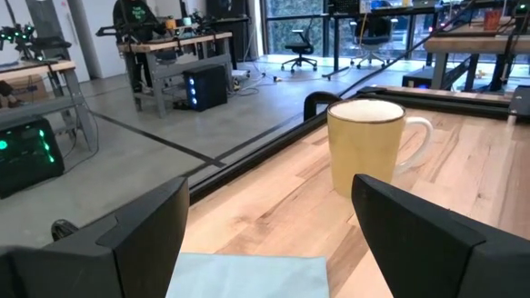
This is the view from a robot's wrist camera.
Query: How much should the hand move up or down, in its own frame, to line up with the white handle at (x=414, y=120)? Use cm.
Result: 5.2 cm down
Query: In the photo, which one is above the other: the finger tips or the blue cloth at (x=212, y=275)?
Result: the finger tips
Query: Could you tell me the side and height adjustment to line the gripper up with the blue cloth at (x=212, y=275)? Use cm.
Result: 4.1 cm to the left, 18.0 cm down
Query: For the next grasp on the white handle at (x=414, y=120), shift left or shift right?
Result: right
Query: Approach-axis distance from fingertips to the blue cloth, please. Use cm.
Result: about 13.7 cm
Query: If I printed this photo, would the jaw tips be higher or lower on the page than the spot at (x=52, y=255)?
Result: higher
